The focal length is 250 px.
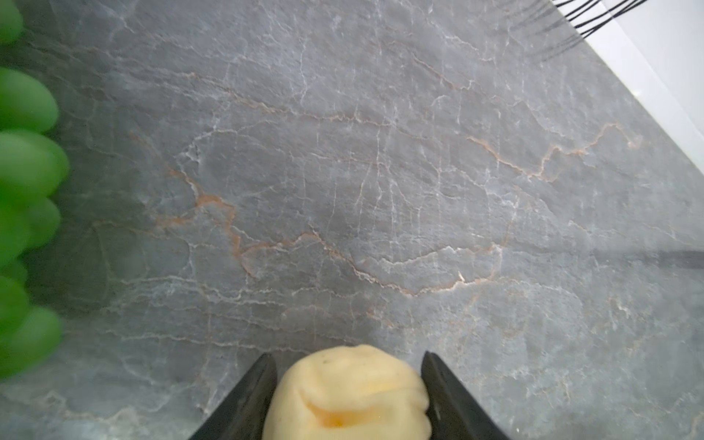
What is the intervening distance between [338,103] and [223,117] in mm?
61

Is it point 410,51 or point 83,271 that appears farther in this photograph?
point 410,51

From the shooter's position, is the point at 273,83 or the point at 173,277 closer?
the point at 173,277

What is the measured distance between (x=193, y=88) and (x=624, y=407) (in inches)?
15.42

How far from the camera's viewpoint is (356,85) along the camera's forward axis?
145 millimetres

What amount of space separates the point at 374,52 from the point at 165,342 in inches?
7.05

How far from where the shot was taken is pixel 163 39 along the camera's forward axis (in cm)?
11.1

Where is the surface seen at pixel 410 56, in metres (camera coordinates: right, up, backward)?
(0.040, 0.104, -0.163)

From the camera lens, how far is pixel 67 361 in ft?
0.294

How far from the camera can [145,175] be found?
0.340ft

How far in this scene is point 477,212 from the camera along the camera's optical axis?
0.565 feet

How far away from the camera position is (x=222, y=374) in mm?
107

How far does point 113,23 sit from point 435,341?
21.6 cm

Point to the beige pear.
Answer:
(345,396)

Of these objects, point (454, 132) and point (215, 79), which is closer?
point (215, 79)

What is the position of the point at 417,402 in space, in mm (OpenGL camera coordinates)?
(22, -53, -78)

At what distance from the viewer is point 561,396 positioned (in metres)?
0.187

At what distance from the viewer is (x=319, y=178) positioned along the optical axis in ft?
0.433
